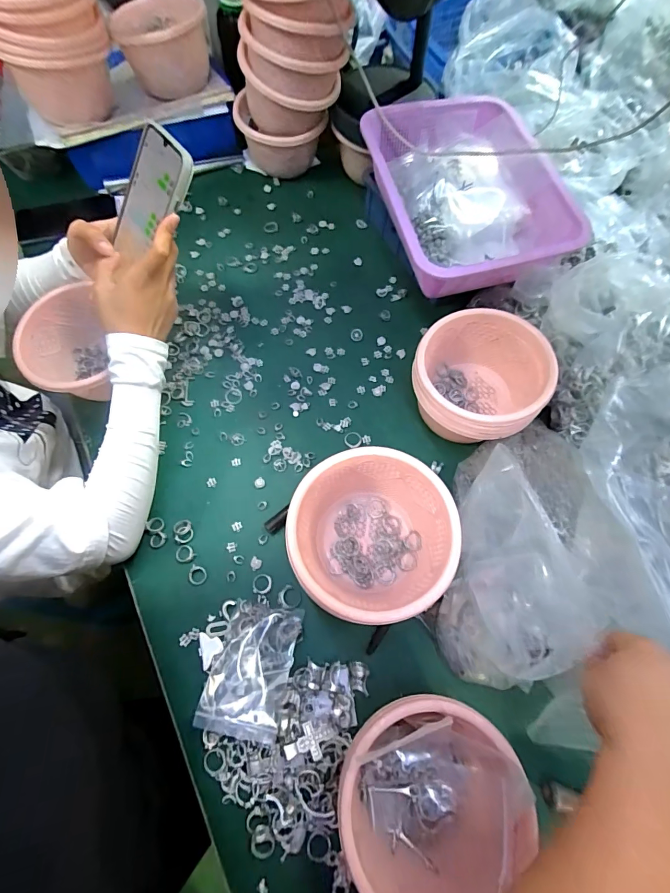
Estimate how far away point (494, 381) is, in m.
0.435
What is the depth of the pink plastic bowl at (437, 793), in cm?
34.6
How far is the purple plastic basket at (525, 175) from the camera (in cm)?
54.7
